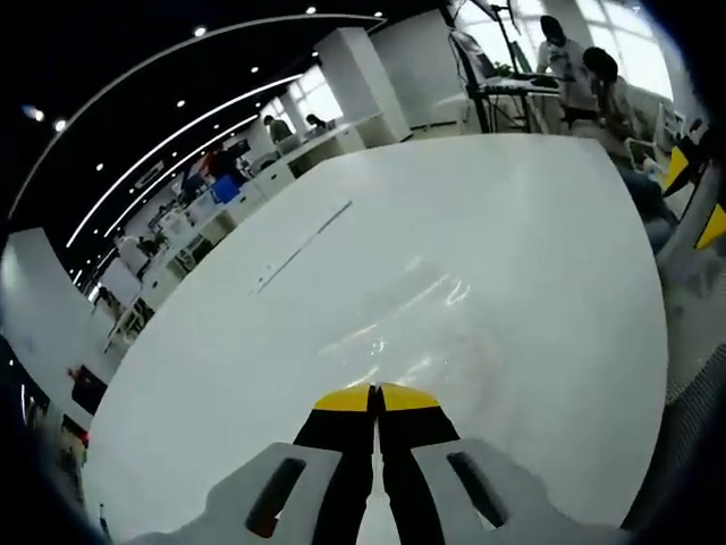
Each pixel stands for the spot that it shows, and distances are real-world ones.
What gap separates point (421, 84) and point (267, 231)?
13.936ft

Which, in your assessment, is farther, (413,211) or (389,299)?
(413,211)

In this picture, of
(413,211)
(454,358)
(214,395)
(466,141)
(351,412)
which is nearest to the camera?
(351,412)

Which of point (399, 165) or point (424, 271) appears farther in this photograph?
point (399, 165)

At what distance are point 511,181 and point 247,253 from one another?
583 millimetres

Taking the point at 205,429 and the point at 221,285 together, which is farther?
the point at 221,285

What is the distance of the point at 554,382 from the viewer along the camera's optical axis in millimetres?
132

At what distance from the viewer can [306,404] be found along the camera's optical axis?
20.6 cm

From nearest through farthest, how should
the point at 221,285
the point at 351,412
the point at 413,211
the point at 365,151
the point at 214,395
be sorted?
the point at 351,412 → the point at 214,395 → the point at 413,211 → the point at 221,285 → the point at 365,151

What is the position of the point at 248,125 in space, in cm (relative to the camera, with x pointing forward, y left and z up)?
(498.6, 327.0, 400.1)

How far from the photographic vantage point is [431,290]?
250 millimetres

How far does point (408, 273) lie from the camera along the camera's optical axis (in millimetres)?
281

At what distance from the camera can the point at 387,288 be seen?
0.277 m

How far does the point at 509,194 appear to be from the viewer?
12.19 inches

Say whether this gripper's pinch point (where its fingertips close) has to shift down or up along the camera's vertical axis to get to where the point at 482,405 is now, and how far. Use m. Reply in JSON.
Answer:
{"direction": "down", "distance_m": 0.050}

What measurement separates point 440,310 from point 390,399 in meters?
0.154

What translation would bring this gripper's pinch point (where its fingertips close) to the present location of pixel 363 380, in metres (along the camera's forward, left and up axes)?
(0.082, 0.004, -0.047)

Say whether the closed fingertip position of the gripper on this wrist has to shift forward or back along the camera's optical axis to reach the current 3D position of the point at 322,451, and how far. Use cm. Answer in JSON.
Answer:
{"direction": "back", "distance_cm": 7.0}

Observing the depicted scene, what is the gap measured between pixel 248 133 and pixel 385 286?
6956mm

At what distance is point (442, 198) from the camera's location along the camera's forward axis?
0.370 m

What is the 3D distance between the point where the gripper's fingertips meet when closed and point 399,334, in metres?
0.108

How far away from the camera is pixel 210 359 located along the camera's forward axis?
12.31 inches

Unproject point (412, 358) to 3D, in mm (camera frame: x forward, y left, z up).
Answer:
(204, -38, -75)

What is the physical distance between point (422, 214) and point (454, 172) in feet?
0.500

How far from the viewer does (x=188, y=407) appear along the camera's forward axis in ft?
0.829

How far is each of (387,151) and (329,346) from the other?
0.640 meters

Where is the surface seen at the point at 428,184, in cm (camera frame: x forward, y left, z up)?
(42.1, -10.9, 16.7)
